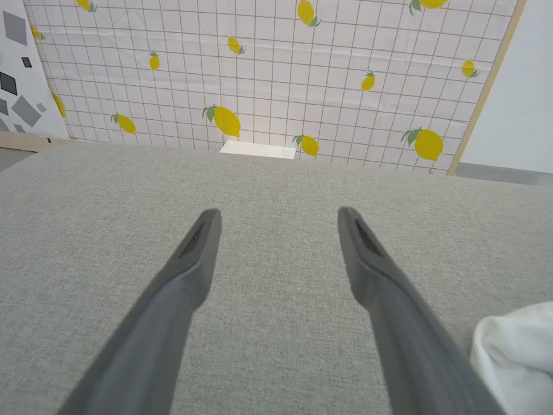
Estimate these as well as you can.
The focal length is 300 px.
In the actual world, the point at (x=191, y=66) is how far from the point at (x=499, y=9)?
=> Estimated: 76.0 centimetres.
The point at (x=532, y=70) is how far from the camera?
=> Roughly 82.7 centimetres from the viewpoint.
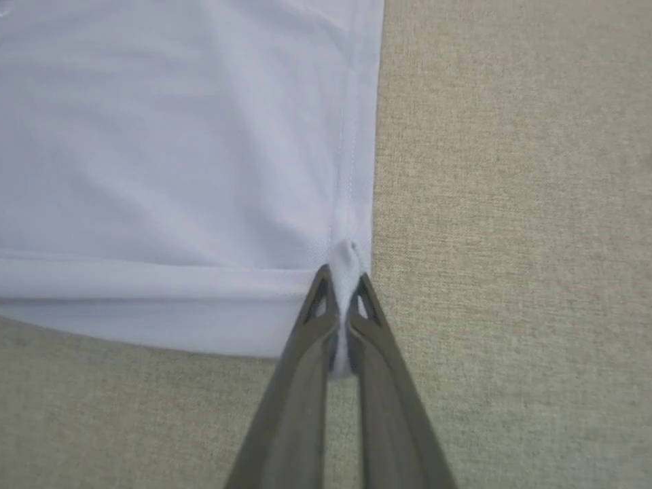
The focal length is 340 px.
In the actual world, the point at (x=364, y=346) is how far from the point at (x=95, y=428)?
=> Estimated: 12.6 centimetres.
The point at (x=364, y=346) is how far from the camera?
=> Roughly 7.6 centimetres from the viewpoint.
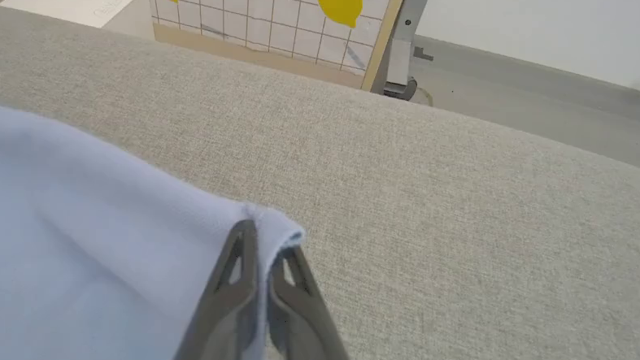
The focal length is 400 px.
In the actual world, the point at (x=627, y=58) is how far from the point at (x=108, y=93)?
=> Estimated: 97.0 centimetres.
The point at (x=533, y=177) is how far from the camera?
=> Roughly 27.5 centimetres from the viewpoint.
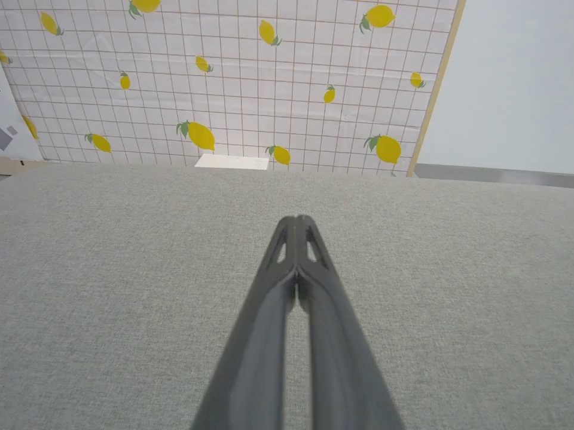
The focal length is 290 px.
In the actual world, the point at (x=570, y=137) is how far from the point at (x=27, y=83)?
=> Estimated: 184.2 centimetres.
The point at (x=151, y=161) is how far from the camera?
=> Roughly 98.1 centimetres from the viewpoint.
